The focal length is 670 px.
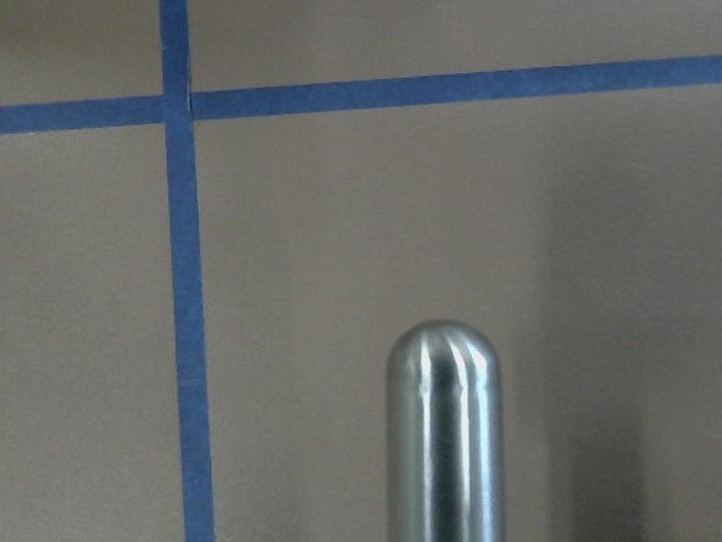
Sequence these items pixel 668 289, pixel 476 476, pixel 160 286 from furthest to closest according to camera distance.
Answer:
pixel 160 286, pixel 668 289, pixel 476 476

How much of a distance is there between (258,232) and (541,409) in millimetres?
102

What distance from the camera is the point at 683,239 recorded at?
195 mm

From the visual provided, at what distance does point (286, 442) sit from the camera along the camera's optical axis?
20.8 centimetres

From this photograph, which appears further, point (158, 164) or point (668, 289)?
point (158, 164)

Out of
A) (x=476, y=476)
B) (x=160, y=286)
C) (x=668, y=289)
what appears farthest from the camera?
(x=160, y=286)

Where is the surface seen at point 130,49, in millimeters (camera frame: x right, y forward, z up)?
(-74, 219, 72)

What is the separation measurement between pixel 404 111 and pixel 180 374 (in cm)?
10.8

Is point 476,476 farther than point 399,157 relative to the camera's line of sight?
No

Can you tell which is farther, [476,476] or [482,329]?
[482,329]

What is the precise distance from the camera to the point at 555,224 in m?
0.200

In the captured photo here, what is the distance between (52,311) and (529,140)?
16.0cm

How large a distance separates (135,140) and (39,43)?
47 millimetres

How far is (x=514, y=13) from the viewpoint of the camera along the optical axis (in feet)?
0.669

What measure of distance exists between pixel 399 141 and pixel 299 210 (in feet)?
0.124

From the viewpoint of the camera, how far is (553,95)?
20.2 cm

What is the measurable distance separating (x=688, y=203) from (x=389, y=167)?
91 millimetres

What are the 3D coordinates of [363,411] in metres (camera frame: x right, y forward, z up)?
(0.001, 0.205, -0.043)

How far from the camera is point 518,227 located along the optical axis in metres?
0.201

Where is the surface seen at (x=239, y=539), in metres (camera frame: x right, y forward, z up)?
(-0.037, 0.209, -0.082)

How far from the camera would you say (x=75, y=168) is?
0.723 ft

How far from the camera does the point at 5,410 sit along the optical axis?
220 millimetres

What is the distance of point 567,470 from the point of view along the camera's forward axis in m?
0.197
